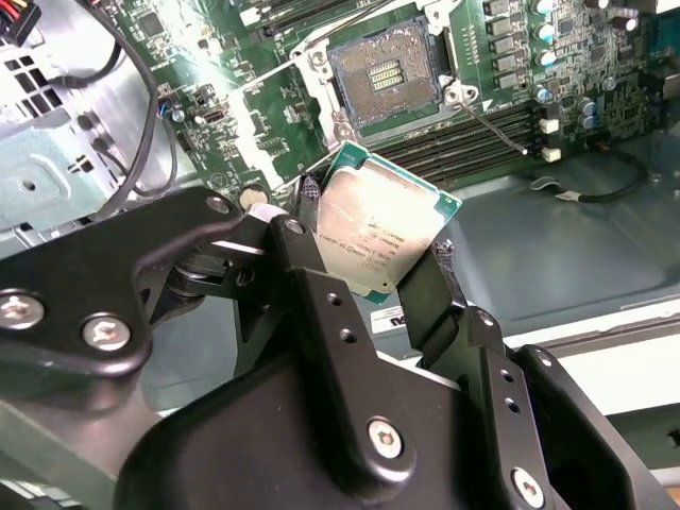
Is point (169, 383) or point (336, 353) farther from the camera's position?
point (169, 383)

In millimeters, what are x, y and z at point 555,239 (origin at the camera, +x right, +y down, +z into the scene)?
(122, -7, 235)

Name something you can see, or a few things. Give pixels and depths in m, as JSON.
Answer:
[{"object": "thin locking lever", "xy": [498, 133], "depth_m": 0.270}, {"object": "cpu", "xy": [379, 225], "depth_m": 0.147}]

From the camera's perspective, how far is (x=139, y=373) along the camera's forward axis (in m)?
0.065

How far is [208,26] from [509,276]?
0.222 metres

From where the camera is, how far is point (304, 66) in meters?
0.248

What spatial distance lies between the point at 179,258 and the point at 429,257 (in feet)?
0.292

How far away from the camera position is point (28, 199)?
218 mm

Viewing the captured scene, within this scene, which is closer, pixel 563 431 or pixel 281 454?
pixel 281 454

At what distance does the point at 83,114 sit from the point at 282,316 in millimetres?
274

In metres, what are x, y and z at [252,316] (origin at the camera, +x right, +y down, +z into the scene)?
(-0.023, 0.017, 0.112)

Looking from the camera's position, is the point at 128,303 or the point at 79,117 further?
the point at 79,117

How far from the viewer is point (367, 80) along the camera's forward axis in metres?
0.256

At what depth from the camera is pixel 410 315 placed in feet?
0.488

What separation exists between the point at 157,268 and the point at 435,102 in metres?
0.223

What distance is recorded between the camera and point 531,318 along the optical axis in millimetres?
195

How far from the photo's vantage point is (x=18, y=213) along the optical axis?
22.3 centimetres

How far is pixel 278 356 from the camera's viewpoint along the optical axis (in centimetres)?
8.0
